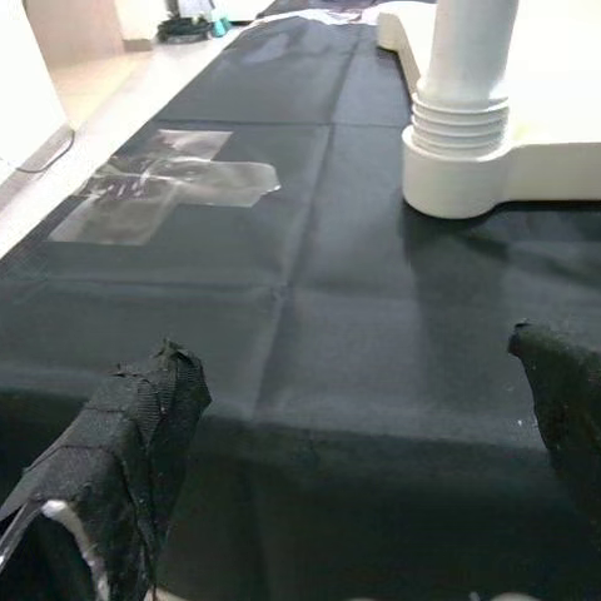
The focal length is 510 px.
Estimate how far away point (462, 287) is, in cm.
24.9
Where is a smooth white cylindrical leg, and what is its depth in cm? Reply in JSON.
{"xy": [455, 138], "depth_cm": 26.8}
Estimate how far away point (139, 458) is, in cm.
7.2
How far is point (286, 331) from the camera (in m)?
0.232
